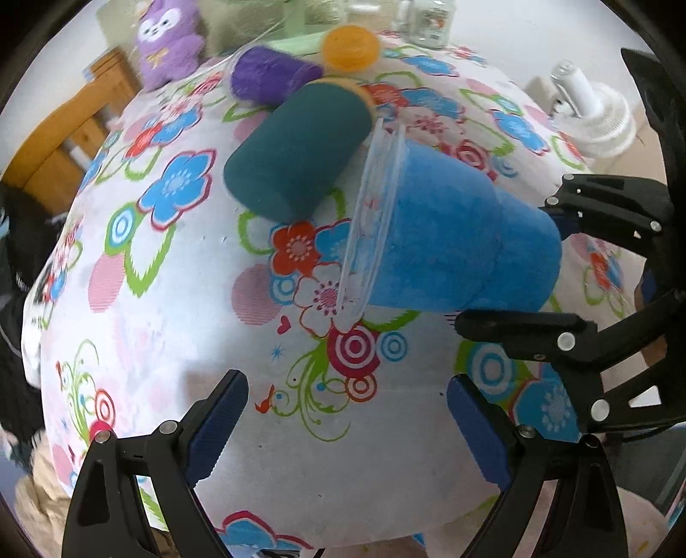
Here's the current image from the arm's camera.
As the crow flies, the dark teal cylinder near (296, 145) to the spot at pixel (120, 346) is 19 cm.
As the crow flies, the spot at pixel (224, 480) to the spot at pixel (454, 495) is 14 cm.
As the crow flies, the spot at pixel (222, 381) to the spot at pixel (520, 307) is 13 cm.
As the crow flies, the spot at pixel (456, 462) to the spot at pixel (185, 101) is 48 cm.
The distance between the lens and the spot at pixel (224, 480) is 12 cm.
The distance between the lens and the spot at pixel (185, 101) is 24 cm.
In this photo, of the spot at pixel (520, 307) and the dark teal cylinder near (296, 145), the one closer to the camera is the spot at pixel (520, 307).
